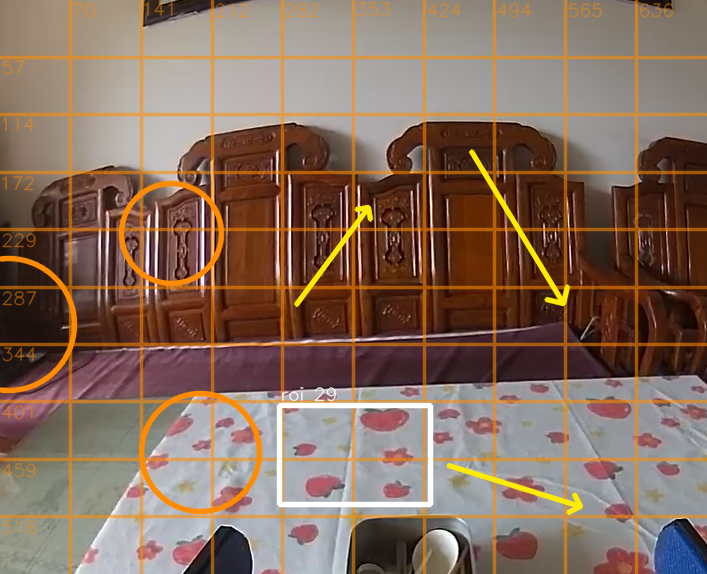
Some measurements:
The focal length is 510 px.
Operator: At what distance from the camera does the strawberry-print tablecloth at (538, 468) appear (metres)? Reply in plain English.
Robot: Estimated at 0.61 metres.
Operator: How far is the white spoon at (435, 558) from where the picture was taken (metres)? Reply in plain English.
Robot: 0.45 metres or so.
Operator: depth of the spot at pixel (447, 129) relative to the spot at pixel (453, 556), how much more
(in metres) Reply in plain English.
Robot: Roughly 1.05 metres farther from the camera.
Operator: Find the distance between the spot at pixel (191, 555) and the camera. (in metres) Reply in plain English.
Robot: Its depth is about 0.52 metres.
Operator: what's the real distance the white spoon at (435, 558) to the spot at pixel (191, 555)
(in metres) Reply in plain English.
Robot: It's about 0.29 metres.
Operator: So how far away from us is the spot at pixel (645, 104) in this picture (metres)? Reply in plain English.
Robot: I'd estimate 1.41 metres.
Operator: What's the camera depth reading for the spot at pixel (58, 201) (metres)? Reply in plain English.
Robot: About 1.71 metres.
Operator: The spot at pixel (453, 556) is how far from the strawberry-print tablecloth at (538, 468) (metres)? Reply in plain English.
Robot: That's roughly 0.23 metres.
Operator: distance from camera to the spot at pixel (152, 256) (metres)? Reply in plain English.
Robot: Approximately 1.65 metres.
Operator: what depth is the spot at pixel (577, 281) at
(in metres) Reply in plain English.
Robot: About 1.45 metres from the camera.
